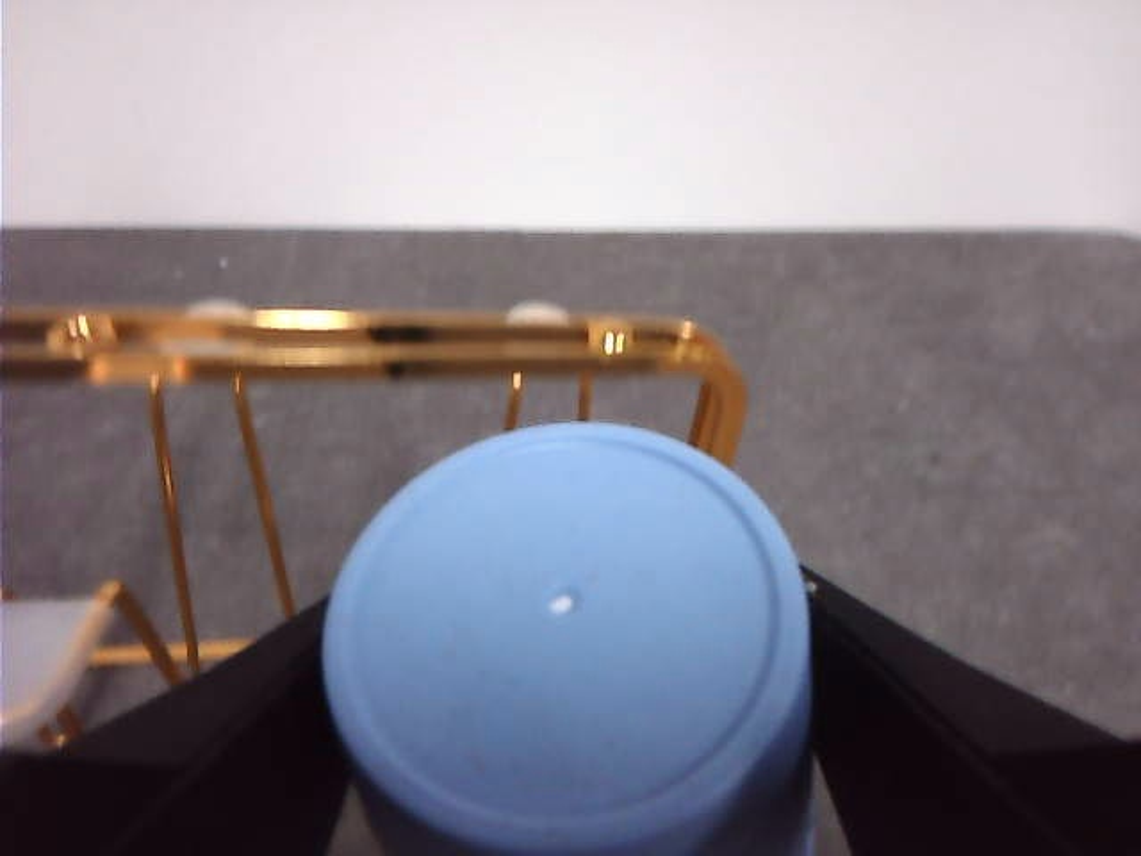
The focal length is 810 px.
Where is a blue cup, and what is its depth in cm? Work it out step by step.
Position in the image: (567, 616)
Endpoints: (325, 639), (808, 639)
Apparent span = 808 - 325 = 483 px
Actual span ≈ 5.5 cm
Distance = focal length · actual span / apparent span = 810 · 5.5 / 483 = 9.2 cm
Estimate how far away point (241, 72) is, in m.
0.50
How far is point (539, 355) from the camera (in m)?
0.15
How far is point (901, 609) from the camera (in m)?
0.35
